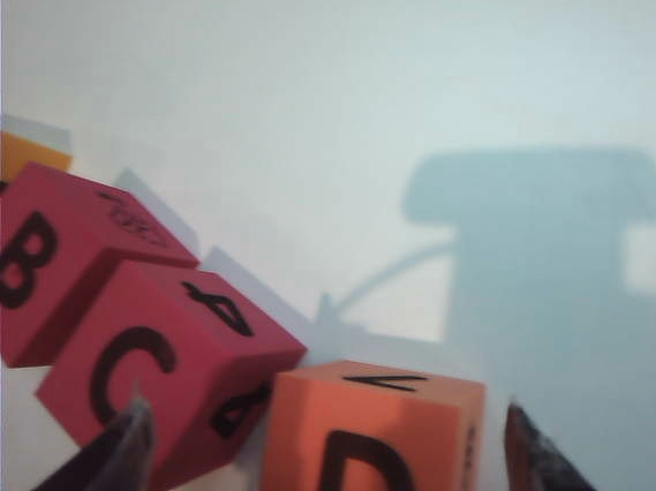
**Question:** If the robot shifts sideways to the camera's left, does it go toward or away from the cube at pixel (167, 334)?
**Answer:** toward

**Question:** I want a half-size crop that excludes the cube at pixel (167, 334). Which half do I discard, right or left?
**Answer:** left

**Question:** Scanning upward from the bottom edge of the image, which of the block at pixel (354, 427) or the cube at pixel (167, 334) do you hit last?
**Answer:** the cube

